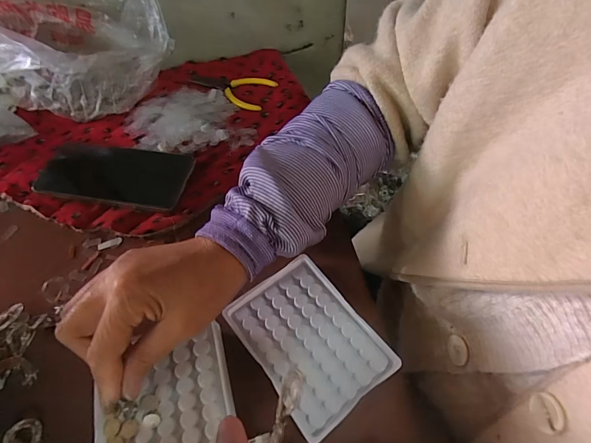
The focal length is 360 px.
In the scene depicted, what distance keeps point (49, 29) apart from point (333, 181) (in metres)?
0.426

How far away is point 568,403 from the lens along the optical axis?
0.203 meters

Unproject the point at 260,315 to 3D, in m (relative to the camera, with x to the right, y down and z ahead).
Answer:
(-0.031, 0.083, 0.319)

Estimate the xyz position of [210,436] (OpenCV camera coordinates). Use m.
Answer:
(-0.059, 0.150, 0.250)

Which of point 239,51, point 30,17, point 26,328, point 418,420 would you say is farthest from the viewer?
point 239,51

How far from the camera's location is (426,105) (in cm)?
29.6

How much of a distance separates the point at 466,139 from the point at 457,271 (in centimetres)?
9.8

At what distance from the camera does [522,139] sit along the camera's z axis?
0.739 ft

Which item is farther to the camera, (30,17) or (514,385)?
(30,17)

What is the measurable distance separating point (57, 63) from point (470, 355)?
1.697 feet

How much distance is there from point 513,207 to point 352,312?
15.6cm

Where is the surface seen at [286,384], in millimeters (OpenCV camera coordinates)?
(-7, 131, 288)

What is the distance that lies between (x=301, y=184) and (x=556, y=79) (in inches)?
6.94

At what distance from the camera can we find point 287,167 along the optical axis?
29.4cm

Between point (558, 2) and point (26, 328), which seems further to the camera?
point (26, 328)

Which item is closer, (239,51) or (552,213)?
(552,213)

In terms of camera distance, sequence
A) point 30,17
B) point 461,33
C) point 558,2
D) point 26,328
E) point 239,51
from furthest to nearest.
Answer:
point 239,51
point 30,17
point 26,328
point 461,33
point 558,2

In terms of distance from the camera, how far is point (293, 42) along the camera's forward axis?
552mm

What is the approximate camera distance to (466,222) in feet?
0.862

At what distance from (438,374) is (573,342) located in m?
0.140

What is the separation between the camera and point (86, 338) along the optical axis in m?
0.246

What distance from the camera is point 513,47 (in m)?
0.207

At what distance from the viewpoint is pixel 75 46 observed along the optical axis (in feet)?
1.565
